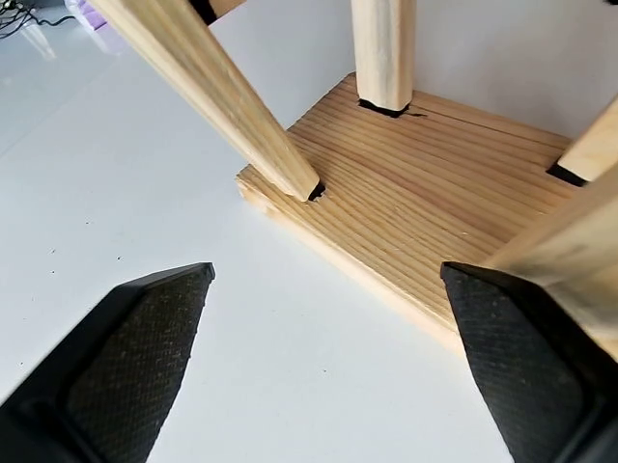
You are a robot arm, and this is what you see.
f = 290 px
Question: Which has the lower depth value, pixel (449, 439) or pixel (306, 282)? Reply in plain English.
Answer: Going with pixel (449, 439).

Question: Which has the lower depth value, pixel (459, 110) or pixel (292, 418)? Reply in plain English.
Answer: Going with pixel (292, 418).

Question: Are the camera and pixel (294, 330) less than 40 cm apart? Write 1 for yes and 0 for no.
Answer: 1

